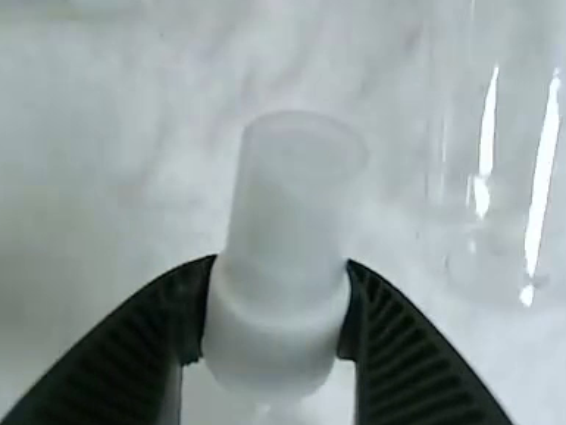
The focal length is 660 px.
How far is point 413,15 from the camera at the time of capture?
17.0 centimetres

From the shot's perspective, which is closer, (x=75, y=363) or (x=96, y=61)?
(x=75, y=363)

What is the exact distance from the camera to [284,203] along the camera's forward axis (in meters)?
0.110

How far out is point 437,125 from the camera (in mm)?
181

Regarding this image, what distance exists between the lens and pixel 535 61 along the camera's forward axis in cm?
17.3

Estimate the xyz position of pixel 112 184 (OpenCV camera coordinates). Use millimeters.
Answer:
(-49, -8, 192)

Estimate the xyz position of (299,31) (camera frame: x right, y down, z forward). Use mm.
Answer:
(4, -47, 172)

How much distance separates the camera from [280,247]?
113 millimetres

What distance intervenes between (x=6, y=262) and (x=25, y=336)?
0.027m

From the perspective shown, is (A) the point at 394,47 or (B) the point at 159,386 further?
(A) the point at 394,47

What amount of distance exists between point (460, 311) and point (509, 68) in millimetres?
76

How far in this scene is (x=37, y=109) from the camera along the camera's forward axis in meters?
0.183

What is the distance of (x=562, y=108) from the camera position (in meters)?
0.178

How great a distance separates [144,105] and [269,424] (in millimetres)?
116

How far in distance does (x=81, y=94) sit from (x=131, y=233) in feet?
0.141

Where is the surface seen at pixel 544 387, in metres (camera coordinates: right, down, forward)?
(0.085, 0.057, 0.215)

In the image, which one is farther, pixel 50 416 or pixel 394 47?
pixel 394 47

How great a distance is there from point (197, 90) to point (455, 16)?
70 millimetres

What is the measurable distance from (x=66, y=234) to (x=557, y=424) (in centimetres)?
17.0

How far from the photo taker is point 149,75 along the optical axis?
0.585ft

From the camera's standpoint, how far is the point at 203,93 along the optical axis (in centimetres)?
18.0
